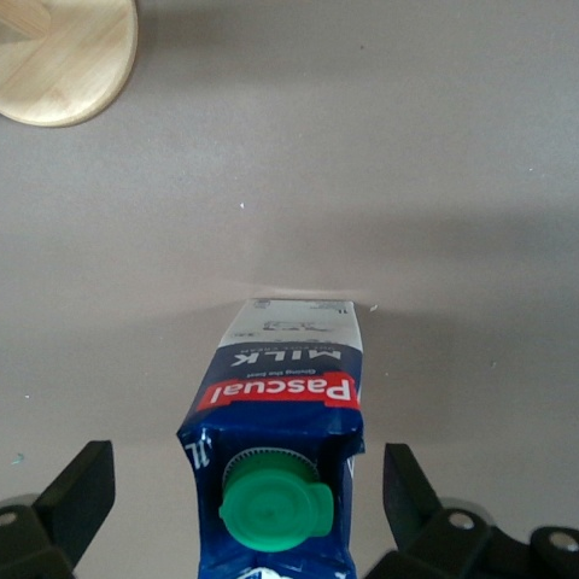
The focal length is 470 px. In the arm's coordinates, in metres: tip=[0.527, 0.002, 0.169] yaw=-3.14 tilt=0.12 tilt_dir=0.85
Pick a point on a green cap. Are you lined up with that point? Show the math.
Green cap: pixel (275, 507)
Spot straight below the gripper: (248, 471)
Gap right in the picture ≈ 0.012 m
Gap up in the picture ≈ 0.001 m
Picture right, in the arm's axes = (cos(yaw), sin(yaw)) = (cos(-3.14), sin(-3.14)) = (-1.000, -0.002)
Picture up, in the arm's axes = (-sin(yaw), cos(yaw)) = (0.002, -1.000)
Move = gap right × picture right + gap up × picture up = 0.012 × (-1.000, -0.002) + 0.001 × (0.002, -1.000) = (-0.012, -0.001) m
Target = tip + move = (0.527, 0.002) + (-0.012, -0.001) = (0.515, 0.001) m
Length of the move = √((-0.012)² + (-0.001)²) = 0.012 m
Lined up (within 0.02 m)? 0.012 < 0.02, so yes
